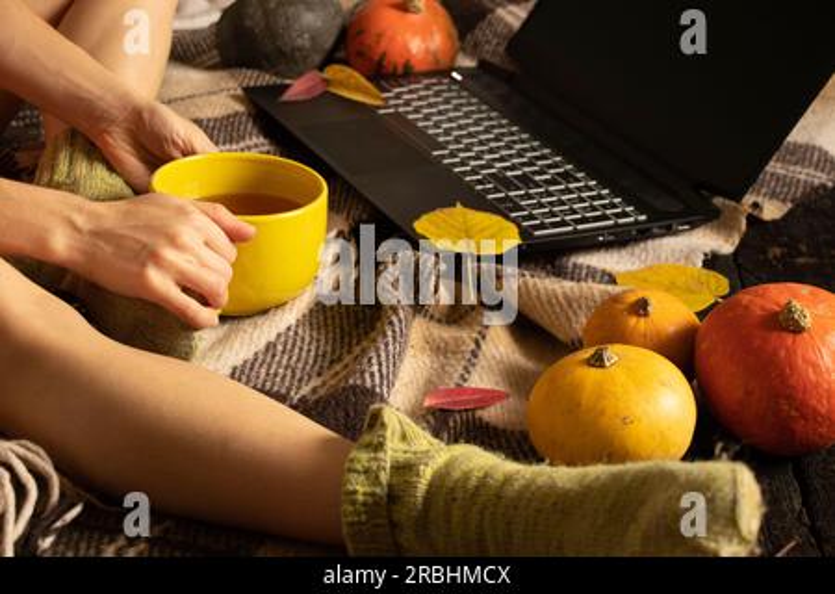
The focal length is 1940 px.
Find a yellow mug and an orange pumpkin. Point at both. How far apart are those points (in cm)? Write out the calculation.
Yellow mug: at (275, 234), depth ≈ 135.5 cm
Orange pumpkin: at (644, 325), depth ≈ 133.6 cm
Offset across the image ≈ 26.3 cm
Depth offset = 135.5 − 133.6 = 1.9 cm
Straight-line distance = √(offset across the image² + depth offset²) = √(26.3² + 1.9²) = 26.4 cm
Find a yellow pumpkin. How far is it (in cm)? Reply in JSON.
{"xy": [611, 409], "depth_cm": 123.3}
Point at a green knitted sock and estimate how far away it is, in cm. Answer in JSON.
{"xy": [533, 500], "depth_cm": 112.0}
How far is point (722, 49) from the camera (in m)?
1.593
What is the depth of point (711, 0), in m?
1.613
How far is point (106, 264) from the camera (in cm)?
127.5
